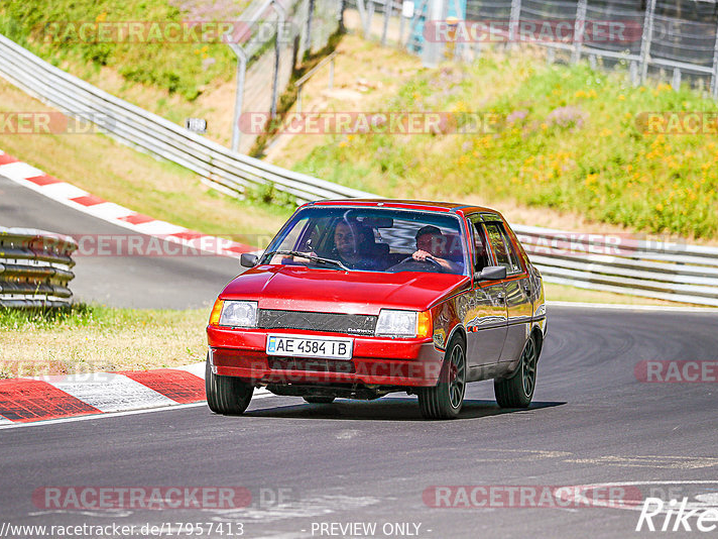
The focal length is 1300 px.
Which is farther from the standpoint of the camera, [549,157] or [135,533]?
[549,157]

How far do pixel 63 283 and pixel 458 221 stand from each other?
682 centimetres

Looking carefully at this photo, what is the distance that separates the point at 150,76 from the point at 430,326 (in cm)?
3313

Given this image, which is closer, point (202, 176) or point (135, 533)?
point (135, 533)

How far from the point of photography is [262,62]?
36890 millimetres

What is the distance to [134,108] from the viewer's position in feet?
113

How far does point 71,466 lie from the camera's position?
6954 millimetres

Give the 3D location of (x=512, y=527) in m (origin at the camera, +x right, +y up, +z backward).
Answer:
(0.67, -1.13, -5.68)

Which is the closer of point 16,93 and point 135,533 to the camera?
point 135,533

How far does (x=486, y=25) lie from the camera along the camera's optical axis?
39.1 metres

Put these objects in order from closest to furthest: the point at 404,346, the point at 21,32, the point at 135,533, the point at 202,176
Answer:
1. the point at 135,533
2. the point at 404,346
3. the point at 202,176
4. the point at 21,32

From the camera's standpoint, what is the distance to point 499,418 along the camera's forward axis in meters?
9.83

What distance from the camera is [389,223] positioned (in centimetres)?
998

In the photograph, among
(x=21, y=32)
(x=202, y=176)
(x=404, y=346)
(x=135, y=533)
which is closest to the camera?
(x=135, y=533)

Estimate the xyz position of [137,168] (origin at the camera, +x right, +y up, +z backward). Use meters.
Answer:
(-5.69, 2.61, -33.53)

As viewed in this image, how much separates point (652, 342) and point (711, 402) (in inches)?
229

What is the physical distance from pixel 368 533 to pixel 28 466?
2.27 meters

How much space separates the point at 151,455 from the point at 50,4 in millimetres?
37503

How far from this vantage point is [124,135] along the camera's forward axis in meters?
35.0

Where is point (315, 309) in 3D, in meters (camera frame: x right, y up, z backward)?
(-0.30, -0.27, -8.78)

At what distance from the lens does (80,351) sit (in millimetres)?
11850

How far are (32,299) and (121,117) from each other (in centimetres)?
2107

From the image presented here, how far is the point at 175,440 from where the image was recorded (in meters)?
8.02
